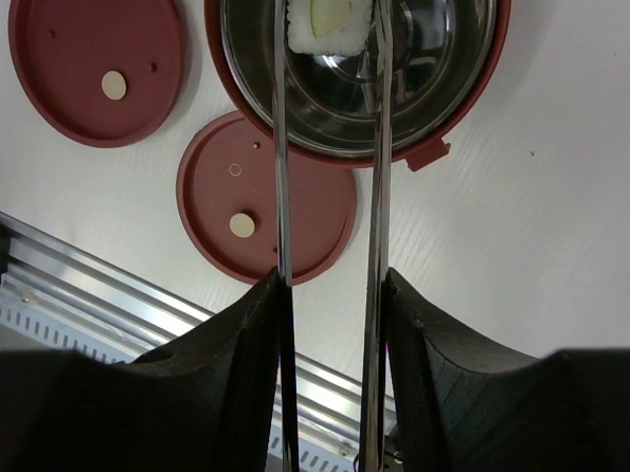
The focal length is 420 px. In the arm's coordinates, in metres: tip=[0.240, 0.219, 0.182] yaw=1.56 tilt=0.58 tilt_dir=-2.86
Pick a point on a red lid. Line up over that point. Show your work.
Red lid: pixel (86, 21)
Going straight down, the gripper lands at: (376, 177)
Gap right in the picture ≈ -0.217 m
Gap up in the picture ≈ 0.114 m
Picture right, in the arm's axes = (cos(yaw), sin(yaw)) = (cos(1.56), sin(1.56)) = (0.011, 1.000)
Picture up, in the arm's axes = (-sin(yaw), cos(yaw)) = (-1.000, 0.011)
Move = gap right × picture right + gap up × picture up = -0.217 × (0.011, 1.000) + 0.114 × (-1.000, 0.011) = (-0.116, -0.216) m
New position = tip + move = (0.240, 0.219) + (-0.116, -0.216) = (0.124, 0.003) m
Length of the move = √((-0.116)² + (-0.216)²) = 0.245 m
Lined up to begin with (within 0.02 m)? 0.245 ≥ 0.02, so no
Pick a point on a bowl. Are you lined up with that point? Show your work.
Bowl: pixel (450, 6)
Going straight down, the gripper lands at: (376, 177)
Gap right in the picture ≈ 0.043 m
Gap up in the picture ≈ 0.106 m
Picture right, in the arm's axes = (cos(yaw), sin(yaw)) = (cos(1.56), sin(1.56)) = (0.011, 1.000)
Picture up, in the arm's axes = (-sin(yaw), cos(yaw)) = (-1.000, 0.011)
Move = gap right × picture right + gap up × picture up = 0.043 × (0.011, 1.000) + 0.106 × (-1.000, 0.011) = (-0.106, 0.044) m
New position = tip + move = (0.240, 0.219) + (-0.106, 0.044) = (0.134, 0.263) m
Length of the move = √((-0.106)² + 0.044²) = 0.115 m
Lined up (within 0.02 m)? 0.115 ≥ 0.02, so no
